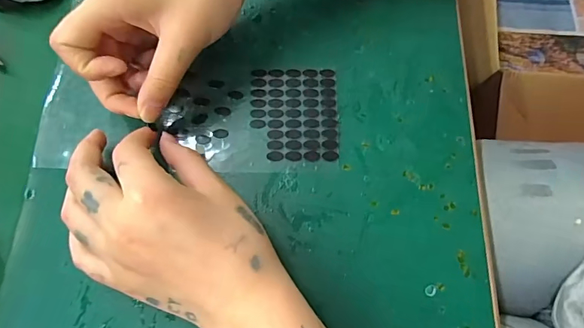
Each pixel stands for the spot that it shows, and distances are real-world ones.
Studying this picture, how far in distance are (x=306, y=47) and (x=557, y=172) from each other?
9.90 inches

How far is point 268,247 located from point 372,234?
0.07m

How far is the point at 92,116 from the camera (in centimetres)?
29.6

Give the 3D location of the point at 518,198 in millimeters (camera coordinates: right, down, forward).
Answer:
(191, 29, 353)

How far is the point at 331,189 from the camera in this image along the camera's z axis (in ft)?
0.91

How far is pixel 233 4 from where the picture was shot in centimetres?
26.1

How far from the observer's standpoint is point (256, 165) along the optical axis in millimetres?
282

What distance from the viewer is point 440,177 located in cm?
27.8

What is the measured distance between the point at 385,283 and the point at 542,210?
188mm

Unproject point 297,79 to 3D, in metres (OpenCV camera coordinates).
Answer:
(0.004, -0.061, 0.303)

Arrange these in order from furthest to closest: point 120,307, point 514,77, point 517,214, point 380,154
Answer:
point 514,77 > point 517,214 > point 380,154 > point 120,307

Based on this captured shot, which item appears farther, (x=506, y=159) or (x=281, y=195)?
(x=506, y=159)

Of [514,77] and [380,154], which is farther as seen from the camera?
[514,77]

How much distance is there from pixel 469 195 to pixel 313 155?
106 mm

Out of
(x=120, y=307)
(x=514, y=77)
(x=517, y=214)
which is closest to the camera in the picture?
(x=120, y=307)

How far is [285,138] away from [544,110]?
55.6 centimetres

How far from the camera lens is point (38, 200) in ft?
0.91

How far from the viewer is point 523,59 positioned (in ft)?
2.74

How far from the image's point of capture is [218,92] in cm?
30.1

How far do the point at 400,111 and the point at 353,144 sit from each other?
0.04m

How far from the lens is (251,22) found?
0.32 m

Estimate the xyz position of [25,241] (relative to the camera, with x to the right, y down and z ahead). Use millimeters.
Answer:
(-171, 50, 270)

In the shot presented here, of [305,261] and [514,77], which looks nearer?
[305,261]
